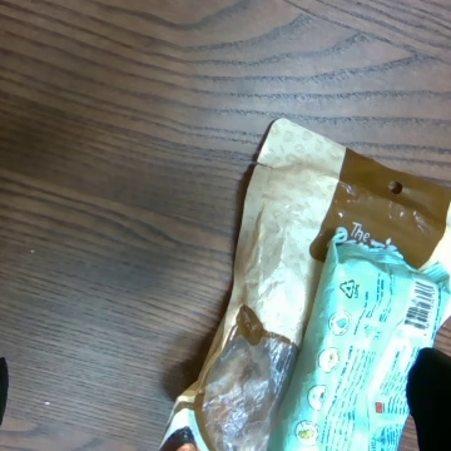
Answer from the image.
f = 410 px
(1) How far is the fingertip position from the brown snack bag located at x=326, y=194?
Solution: 147 mm
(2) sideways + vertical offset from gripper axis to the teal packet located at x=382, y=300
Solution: 96 mm right, 52 mm down
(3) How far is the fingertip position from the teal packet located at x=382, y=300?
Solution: 146 mm
